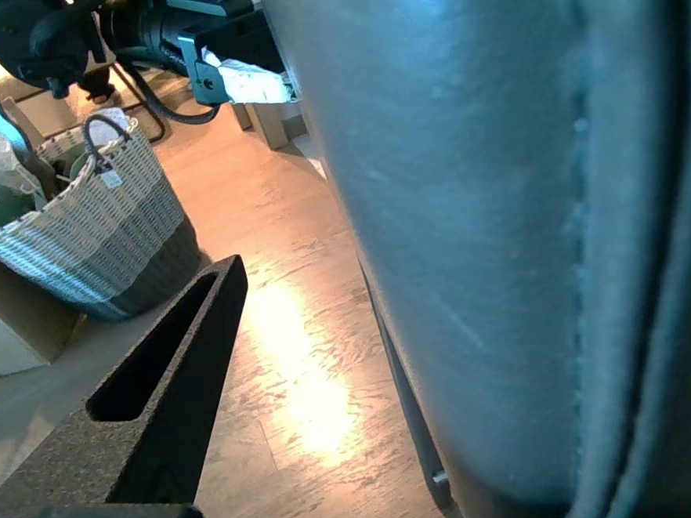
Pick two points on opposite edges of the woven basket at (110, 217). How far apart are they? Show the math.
True span: about 37.8 cm
Endpoints: (17, 272), (169, 184)
Apparent span = sqrt((169 - 17)^2 + (272 - 184)^2) = 176 px
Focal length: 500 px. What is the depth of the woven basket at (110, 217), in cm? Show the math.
Depth = focal length * true span / apparent span = 500 * 37.8 / 176 = 107.4 cm
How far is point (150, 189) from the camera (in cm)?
119.2
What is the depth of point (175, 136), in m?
2.075
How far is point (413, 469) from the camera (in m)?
0.826
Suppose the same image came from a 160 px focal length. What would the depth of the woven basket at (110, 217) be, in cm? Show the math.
Depth = focal length * true span / apparent span = 160 * 37.8 / 176 = 34.4 cm
